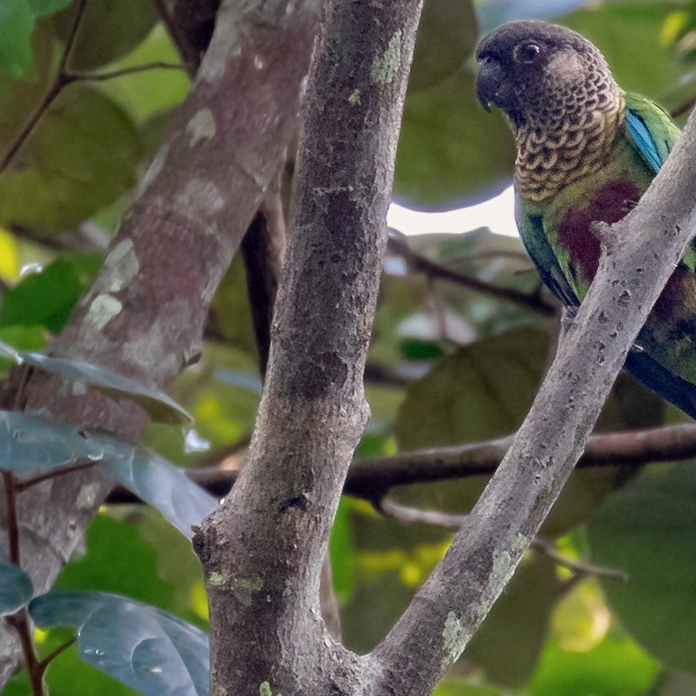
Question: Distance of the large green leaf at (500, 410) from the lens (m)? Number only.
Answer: 0.677

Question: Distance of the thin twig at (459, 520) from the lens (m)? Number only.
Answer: 0.618

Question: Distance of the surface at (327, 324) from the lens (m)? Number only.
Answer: 0.402

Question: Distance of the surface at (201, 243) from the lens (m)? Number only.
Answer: 0.549

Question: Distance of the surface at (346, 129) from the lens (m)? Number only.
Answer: 0.401

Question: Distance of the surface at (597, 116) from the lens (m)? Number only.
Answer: 0.597

